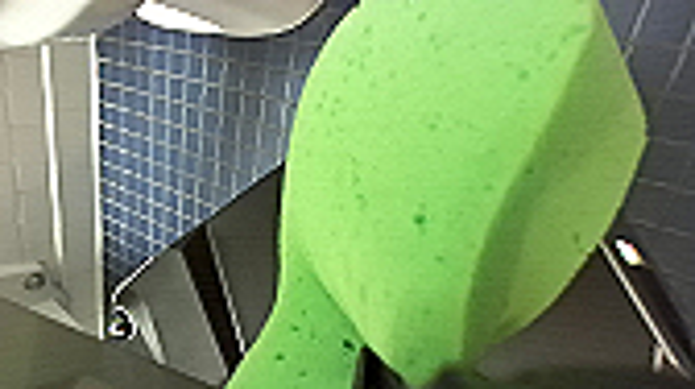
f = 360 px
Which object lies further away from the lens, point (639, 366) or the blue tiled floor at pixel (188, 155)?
The blue tiled floor at pixel (188, 155)
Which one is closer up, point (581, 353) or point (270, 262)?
Point (581, 353)
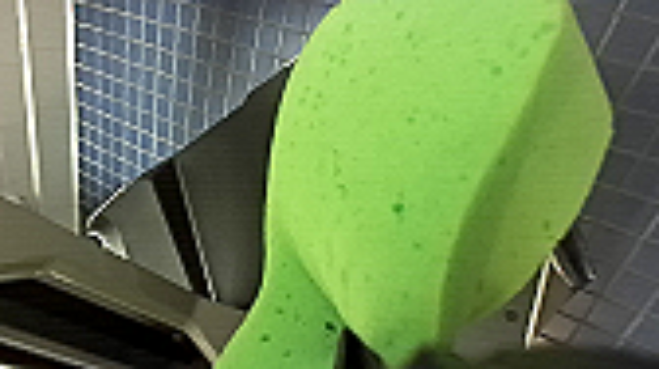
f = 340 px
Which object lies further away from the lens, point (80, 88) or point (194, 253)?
Point (80, 88)
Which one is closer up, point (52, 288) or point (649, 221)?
Point (52, 288)
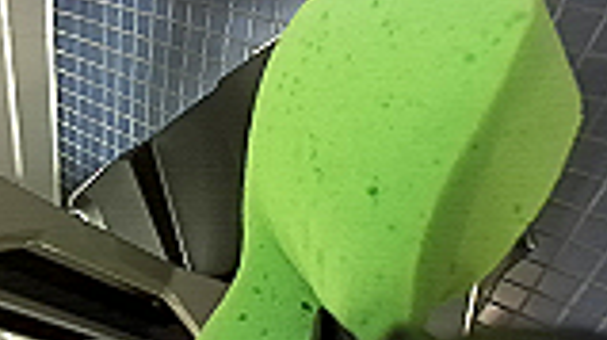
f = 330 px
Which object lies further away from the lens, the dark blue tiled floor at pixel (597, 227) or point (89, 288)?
The dark blue tiled floor at pixel (597, 227)
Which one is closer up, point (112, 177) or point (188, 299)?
Point (188, 299)
